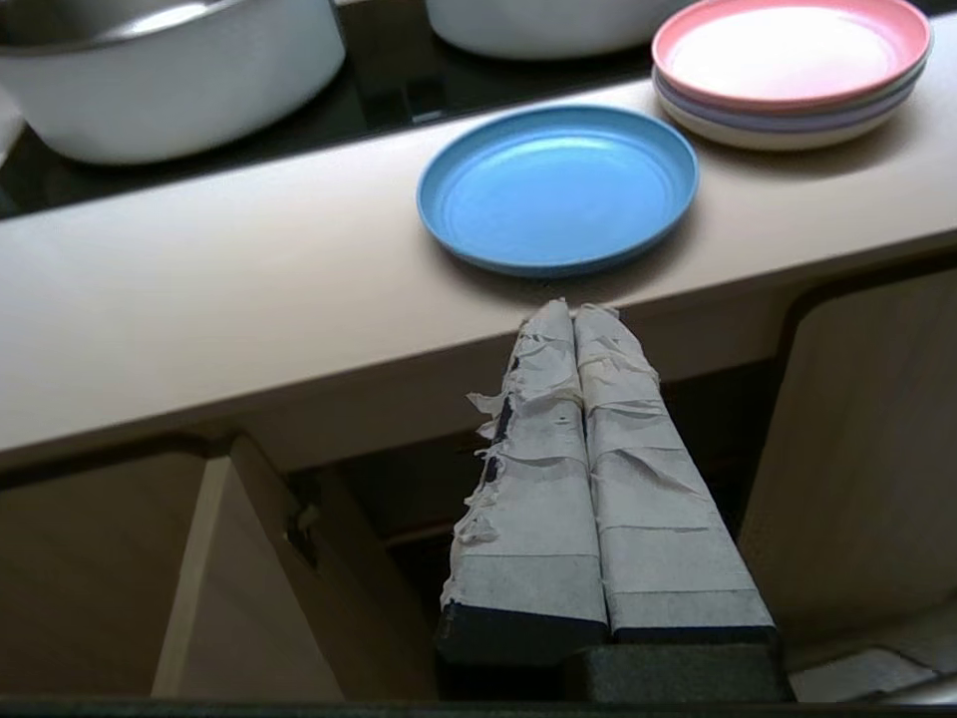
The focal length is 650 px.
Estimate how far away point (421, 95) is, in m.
0.612
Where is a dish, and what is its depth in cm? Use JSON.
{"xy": [557, 187], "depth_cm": 48.2}
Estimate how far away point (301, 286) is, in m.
0.449
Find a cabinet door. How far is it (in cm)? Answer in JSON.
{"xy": [218, 588], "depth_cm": 37.2}
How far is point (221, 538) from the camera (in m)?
0.384
